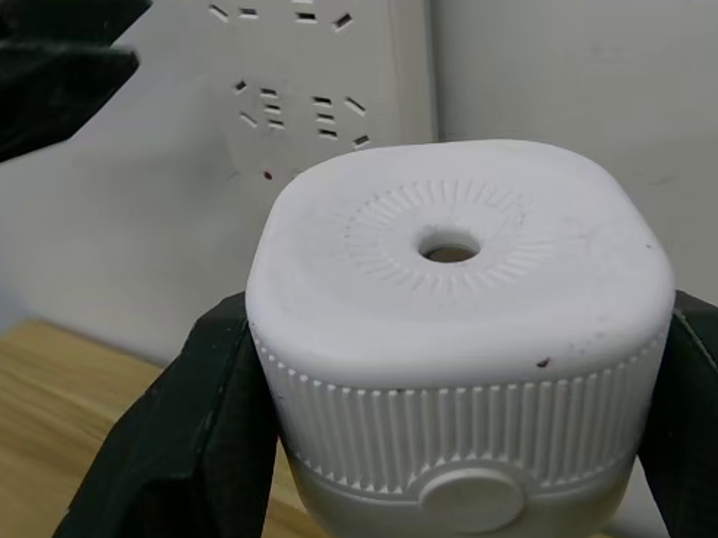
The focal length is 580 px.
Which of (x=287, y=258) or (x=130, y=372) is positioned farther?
(x=130, y=372)

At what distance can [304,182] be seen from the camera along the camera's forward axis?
9.5 cm

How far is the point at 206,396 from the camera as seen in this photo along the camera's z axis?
0.225 feet

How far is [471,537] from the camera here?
74 millimetres

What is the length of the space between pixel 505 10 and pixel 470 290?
0.471ft

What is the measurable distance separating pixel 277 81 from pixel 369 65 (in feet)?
0.138

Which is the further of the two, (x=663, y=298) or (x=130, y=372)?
(x=130, y=372)

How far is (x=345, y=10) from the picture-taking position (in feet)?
0.571

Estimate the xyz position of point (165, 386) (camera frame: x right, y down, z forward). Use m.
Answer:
(-0.023, 0.014, 0.071)

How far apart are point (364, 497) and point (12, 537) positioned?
0.392 metres

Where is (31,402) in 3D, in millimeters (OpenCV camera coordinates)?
(-256, 104, 470)

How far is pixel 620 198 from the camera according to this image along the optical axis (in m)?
0.082

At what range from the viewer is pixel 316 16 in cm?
18.1

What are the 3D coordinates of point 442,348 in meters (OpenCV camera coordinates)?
(0.009, 0.009, 0.061)

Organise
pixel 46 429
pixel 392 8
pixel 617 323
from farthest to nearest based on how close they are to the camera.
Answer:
1. pixel 46 429
2. pixel 392 8
3. pixel 617 323

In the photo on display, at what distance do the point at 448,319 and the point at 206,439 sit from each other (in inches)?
1.14

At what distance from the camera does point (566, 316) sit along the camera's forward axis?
63mm

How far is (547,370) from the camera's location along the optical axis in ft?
0.199

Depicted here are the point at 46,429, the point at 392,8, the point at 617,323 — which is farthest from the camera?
the point at 46,429

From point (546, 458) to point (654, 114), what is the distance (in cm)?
14.7

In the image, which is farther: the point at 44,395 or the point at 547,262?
the point at 44,395

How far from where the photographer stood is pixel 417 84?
0.178 m

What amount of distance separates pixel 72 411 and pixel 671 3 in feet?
1.522
